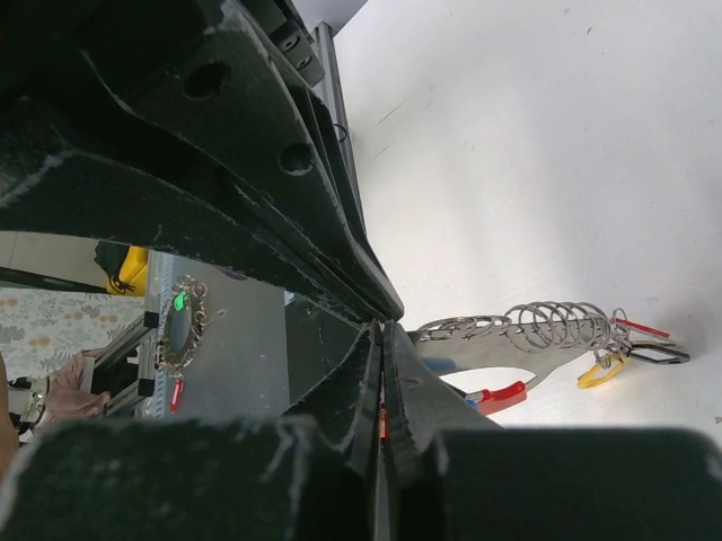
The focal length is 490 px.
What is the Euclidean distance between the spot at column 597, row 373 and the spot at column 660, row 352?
~4.1 cm.
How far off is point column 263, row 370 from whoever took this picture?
~60.5 cm.
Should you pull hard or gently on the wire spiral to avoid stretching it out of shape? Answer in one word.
Gently
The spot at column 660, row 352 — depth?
~29.0 cm.
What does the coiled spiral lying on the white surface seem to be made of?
Shiny metal wire
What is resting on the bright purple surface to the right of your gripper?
The surface is white, not purple; a wire coil rests on it.
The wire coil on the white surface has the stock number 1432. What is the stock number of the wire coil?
1432
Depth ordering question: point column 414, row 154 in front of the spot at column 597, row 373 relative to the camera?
No.
